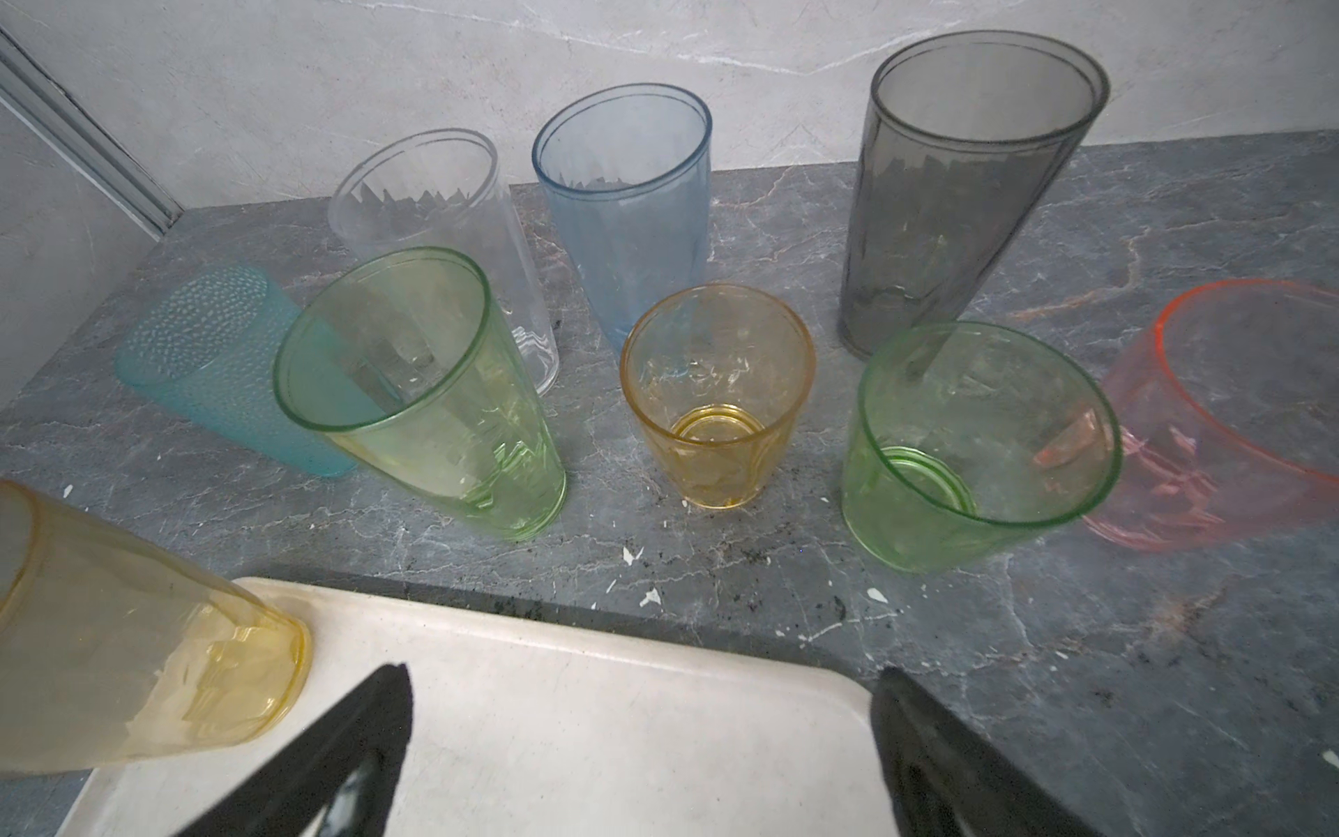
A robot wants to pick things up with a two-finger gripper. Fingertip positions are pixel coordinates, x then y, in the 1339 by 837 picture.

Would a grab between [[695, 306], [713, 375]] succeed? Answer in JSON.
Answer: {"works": true}

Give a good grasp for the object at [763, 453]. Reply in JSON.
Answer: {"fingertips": [[618, 428], [814, 444]]}

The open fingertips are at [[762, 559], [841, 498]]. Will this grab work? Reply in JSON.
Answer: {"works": false, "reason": "finger_hits_object"}

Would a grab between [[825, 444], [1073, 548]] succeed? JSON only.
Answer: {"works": true}

